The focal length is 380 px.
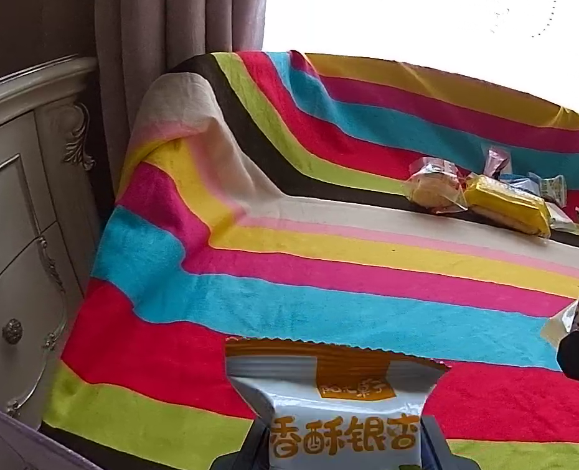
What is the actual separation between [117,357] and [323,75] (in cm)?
50.8

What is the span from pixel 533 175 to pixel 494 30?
0.25 metres

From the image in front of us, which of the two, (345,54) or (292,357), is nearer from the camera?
(292,357)

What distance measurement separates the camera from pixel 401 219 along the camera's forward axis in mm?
430

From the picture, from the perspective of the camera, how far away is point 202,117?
0.34 meters

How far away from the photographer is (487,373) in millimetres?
233

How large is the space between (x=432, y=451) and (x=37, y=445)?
234mm

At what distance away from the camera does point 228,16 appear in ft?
1.32

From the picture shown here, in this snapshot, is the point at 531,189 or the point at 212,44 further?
the point at 531,189

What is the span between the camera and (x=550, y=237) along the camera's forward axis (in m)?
0.42

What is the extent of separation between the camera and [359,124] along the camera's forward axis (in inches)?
22.22

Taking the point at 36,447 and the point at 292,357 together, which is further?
the point at 36,447

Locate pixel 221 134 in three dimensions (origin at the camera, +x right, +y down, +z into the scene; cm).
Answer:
(-6.7, -10.0, 36.4)

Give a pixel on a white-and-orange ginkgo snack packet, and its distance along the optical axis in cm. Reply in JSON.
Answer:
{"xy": [345, 443], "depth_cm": 7.9}

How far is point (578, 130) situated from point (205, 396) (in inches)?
25.26

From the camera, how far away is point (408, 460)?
0.08 meters

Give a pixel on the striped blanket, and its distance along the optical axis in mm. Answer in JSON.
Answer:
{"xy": [351, 294], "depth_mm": 308}

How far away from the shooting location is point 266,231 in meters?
0.40

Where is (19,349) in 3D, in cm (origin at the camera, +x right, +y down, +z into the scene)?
(-32.6, 11.0, 36.0)
